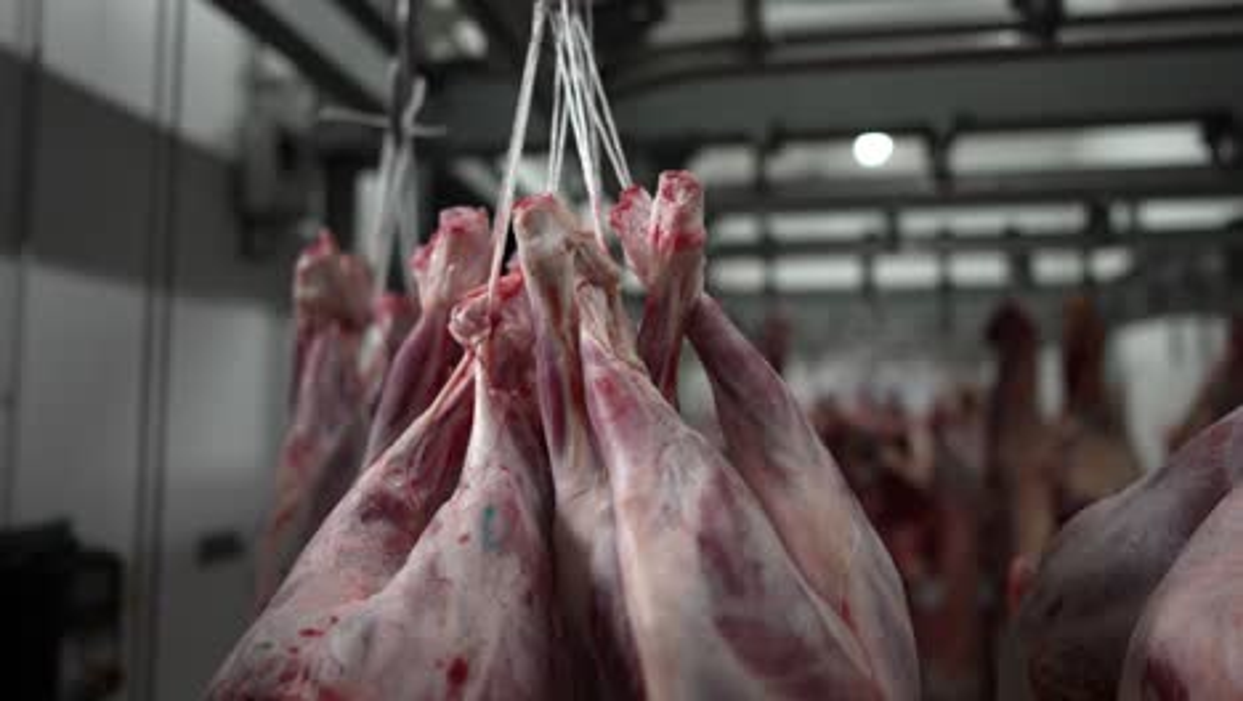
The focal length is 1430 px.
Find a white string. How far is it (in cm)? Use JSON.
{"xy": [604, 107], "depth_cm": 122.3}
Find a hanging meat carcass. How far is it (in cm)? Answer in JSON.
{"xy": [320, 404], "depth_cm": 150.5}
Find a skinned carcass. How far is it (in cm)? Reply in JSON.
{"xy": [1018, 444], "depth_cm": 254.4}
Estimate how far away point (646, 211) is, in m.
1.164
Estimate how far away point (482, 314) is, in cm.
116.1
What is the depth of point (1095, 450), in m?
2.358
